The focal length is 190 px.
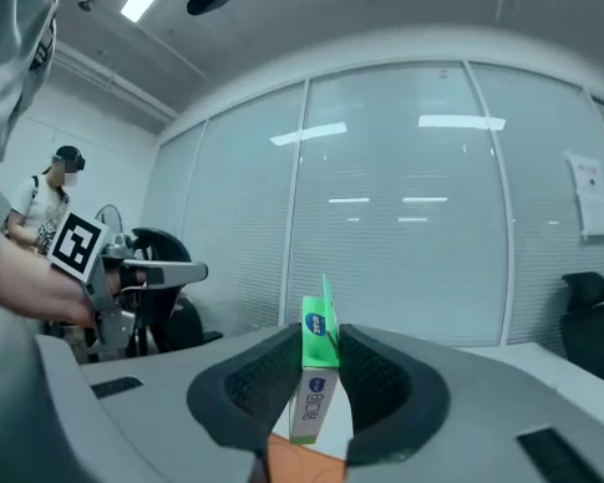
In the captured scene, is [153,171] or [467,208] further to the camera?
[153,171]

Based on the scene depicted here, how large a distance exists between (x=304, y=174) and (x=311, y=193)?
0.466ft

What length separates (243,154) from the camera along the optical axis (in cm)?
138.6

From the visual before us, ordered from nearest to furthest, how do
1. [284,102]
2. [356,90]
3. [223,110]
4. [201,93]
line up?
[356,90] → [284,102] → [223,110] → [201,93]

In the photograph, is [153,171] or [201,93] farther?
[153,171]

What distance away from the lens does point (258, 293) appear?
1183 mm

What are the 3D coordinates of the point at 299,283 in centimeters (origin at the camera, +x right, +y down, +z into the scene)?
(-1.5, 23.8, 106.0)

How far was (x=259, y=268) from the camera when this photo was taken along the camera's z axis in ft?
3.917

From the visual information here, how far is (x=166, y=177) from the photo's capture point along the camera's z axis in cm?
199.0

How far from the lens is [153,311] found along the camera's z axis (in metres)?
0.202

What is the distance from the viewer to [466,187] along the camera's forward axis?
714mm

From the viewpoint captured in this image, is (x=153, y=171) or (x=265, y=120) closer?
(x=265, y=120)

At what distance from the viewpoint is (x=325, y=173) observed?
3.469ft

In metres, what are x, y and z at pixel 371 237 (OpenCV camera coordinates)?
(0.353, -0.020, 0.912)

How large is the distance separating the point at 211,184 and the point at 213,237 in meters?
0.475

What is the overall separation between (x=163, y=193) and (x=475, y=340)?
298.4 cm

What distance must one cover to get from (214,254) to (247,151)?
846mm

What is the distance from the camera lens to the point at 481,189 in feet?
2.221

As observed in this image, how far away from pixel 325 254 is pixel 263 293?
476 mm

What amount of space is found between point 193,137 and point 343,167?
184.2 centimetres

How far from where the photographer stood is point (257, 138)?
1343 millimetres

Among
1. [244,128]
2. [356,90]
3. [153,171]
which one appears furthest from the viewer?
[153,171]

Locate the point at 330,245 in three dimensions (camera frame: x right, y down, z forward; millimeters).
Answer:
(154, 24, 1002)
